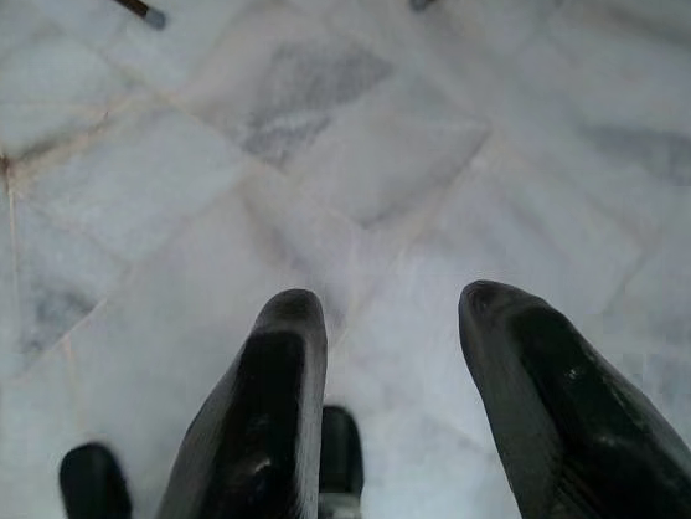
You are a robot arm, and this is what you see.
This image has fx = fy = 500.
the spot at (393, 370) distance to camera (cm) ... 66.7
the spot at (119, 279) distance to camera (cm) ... 69.3
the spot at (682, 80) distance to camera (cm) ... 84.6
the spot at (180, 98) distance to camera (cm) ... 76.9
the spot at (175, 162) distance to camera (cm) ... 73.7
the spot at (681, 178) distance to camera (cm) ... 79.7
